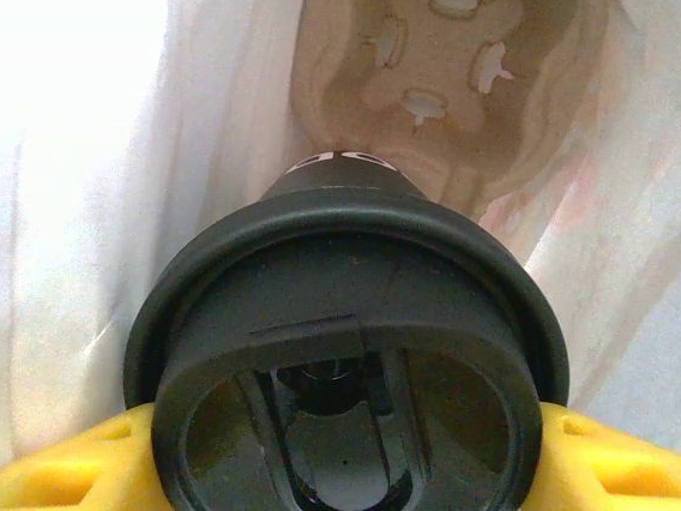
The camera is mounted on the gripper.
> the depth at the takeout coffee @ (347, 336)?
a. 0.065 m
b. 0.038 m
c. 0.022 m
a.
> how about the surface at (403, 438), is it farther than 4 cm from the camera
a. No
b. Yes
b.
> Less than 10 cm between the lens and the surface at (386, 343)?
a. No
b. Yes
b.
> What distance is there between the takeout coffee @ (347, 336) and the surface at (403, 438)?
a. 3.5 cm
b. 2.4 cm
b.
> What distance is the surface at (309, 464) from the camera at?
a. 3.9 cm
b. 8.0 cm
b.
